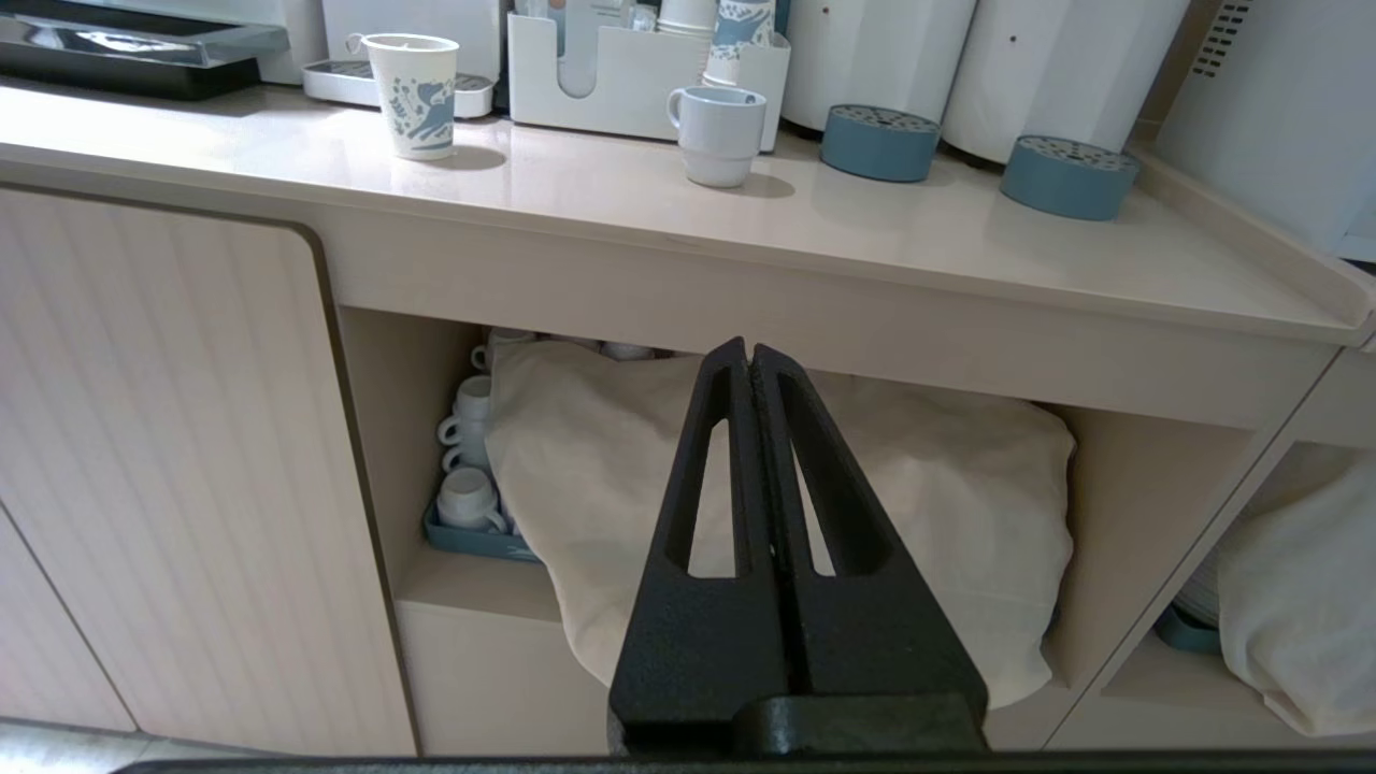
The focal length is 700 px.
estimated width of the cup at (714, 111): 7.3 cm.
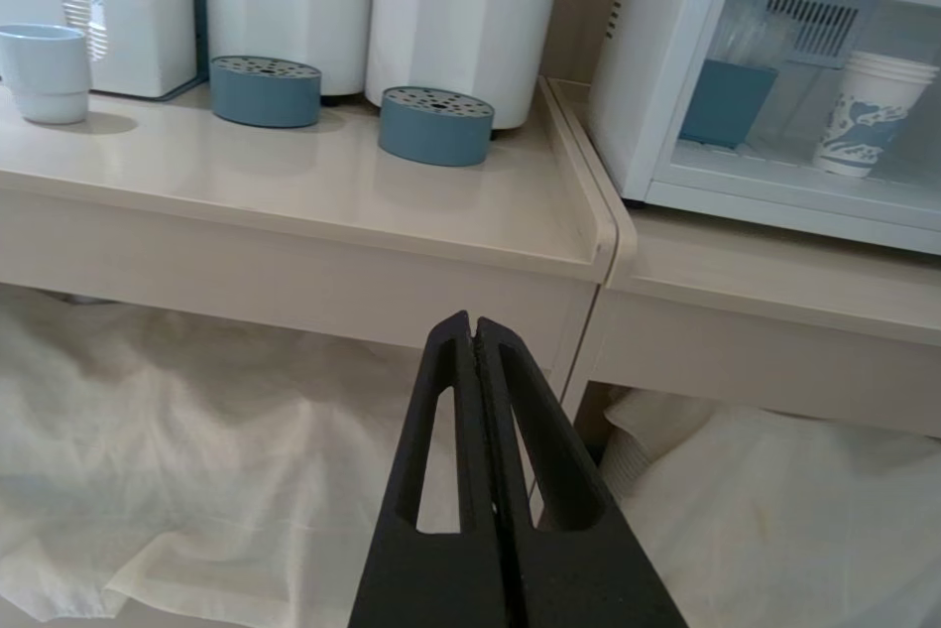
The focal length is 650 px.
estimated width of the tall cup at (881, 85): 6.2 cm.
